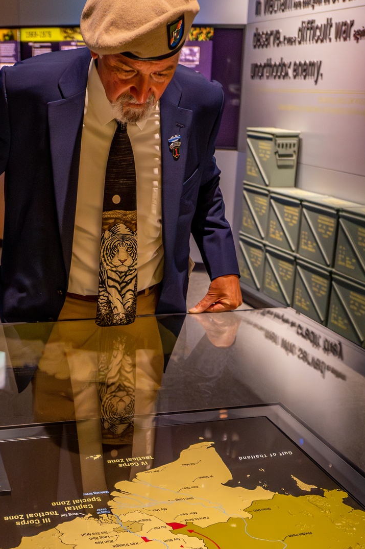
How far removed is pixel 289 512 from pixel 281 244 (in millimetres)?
4464

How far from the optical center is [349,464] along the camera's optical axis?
3.61ft

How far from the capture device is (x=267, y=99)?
6157 millimetres

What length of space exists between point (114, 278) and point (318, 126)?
4004mm

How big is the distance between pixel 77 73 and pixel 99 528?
123 cm

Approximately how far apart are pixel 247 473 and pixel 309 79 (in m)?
4.85

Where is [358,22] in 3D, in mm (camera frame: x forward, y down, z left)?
(4743, -1765, -1229)

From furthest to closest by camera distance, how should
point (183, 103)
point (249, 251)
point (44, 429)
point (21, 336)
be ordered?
point (249, 251)
point (183, 103)
point (21, 336)
point (44, 429)

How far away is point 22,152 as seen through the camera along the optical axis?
1730mm

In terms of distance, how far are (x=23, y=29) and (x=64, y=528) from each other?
633 cm

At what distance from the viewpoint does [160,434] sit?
1154 millimetres

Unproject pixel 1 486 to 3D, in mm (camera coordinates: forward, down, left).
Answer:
(960, 316, 270)

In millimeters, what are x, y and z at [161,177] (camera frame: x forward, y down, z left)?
(1803, -263, 57)

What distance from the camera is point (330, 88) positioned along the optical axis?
16.9 ft

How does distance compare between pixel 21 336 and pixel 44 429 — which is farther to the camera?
pixel 21 336

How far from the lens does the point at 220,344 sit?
5.17ft

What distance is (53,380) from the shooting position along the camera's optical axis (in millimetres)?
1316

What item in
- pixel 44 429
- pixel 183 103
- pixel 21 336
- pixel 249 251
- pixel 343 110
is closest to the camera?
pixel 44 429

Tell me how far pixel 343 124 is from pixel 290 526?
4.45 metres

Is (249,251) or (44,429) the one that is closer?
(44,429)

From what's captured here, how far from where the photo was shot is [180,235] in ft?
6.34

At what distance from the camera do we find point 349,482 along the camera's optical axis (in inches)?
41.2
